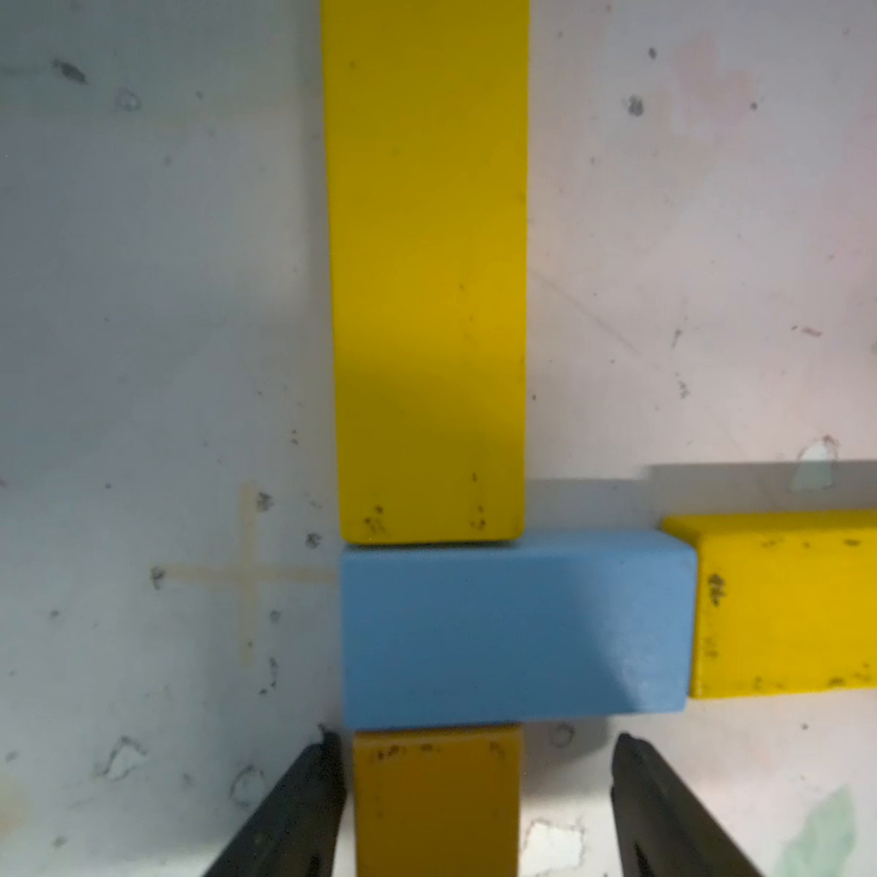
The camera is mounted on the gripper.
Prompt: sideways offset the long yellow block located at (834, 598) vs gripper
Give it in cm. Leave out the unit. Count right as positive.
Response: 6.3

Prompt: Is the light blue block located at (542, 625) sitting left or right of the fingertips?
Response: right

